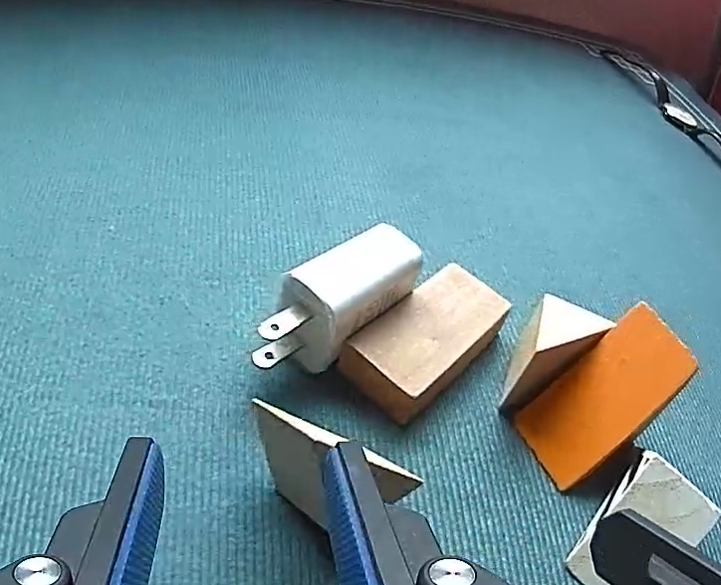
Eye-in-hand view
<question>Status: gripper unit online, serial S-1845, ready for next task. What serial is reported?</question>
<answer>S-1845</answer>
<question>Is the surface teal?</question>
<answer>Yes, it's teal.</answer>
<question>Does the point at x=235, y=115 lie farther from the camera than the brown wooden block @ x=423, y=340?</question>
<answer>Yes.</answer>
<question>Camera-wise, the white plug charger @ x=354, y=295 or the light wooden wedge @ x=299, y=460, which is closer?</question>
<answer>The light wooden wedge sits closer.</answer>
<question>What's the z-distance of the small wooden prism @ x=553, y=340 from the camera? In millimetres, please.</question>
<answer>That's 177 millimetres.</answer>
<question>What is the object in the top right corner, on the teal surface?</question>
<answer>It looks like a wristwatch with a dark strap.</answer>
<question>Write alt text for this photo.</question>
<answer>A white plug adapter and several wooden blocks lie on a ribbed teal surface in front of a gripper.</answer>
